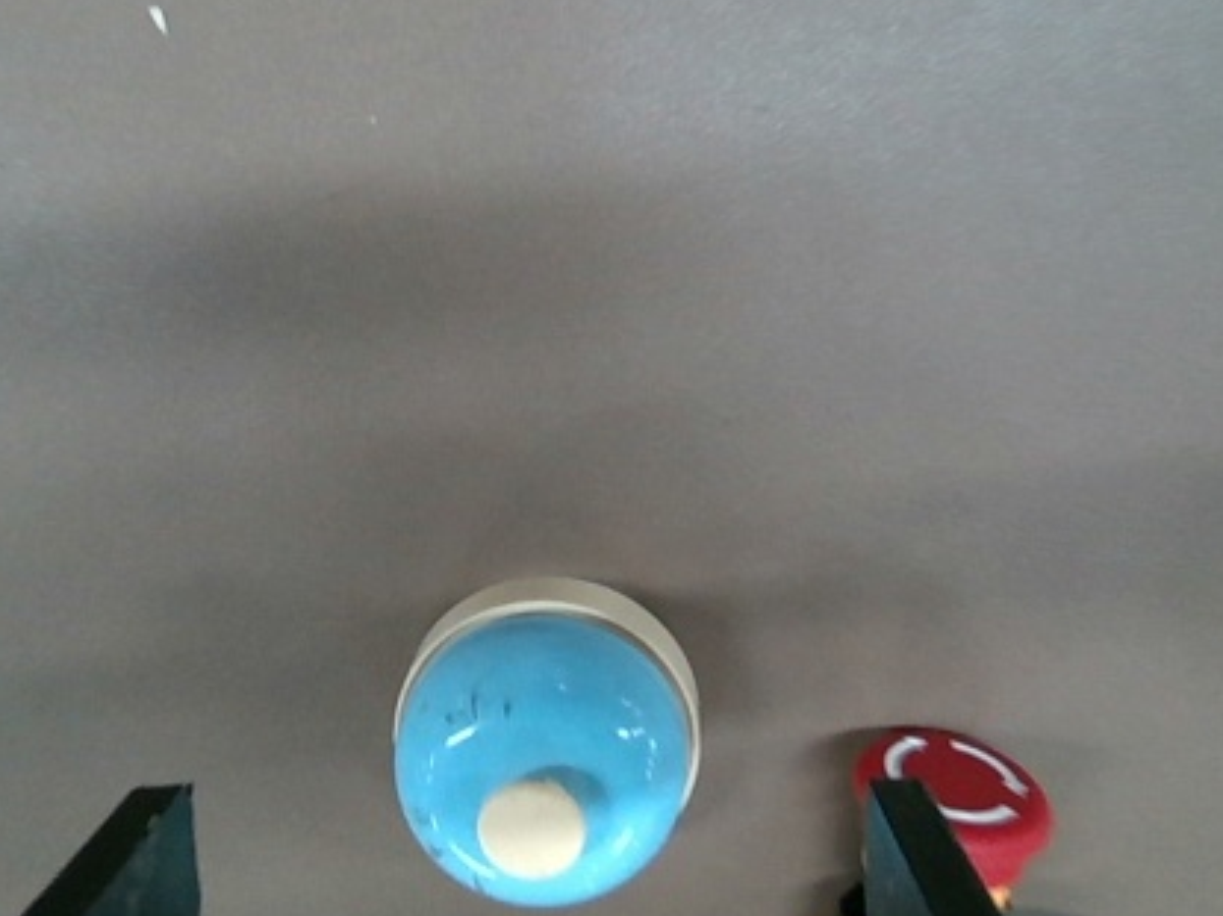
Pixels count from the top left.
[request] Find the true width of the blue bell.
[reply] roughly 60 mm
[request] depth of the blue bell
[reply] roughly 209 mm
